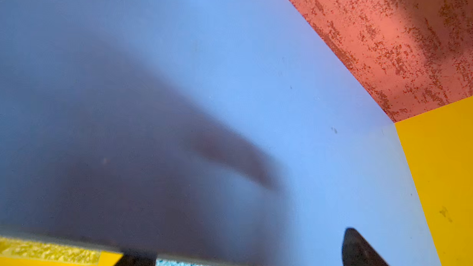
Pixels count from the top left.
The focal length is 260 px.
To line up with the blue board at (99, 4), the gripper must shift left.
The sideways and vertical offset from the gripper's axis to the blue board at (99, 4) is 51 millimeters to the left and 74 millimeters up.
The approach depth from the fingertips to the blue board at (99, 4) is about 29 millimeters.
